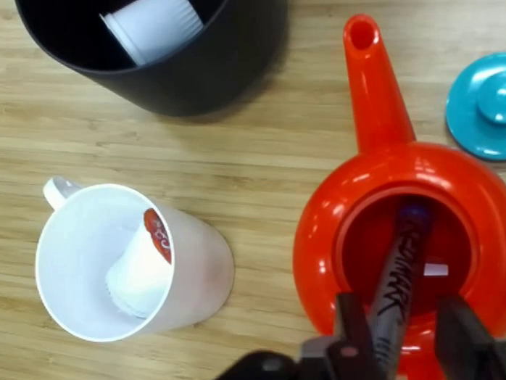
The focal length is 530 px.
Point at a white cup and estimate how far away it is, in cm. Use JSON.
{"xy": [90, 230], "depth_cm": 26.7}
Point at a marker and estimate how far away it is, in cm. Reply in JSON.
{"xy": [402, 269], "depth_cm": 20.8}
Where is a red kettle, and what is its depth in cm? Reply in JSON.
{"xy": [399, 167], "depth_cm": 21.4}
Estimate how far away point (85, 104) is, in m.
0.348
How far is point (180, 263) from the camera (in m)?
0.241
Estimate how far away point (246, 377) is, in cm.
11.4
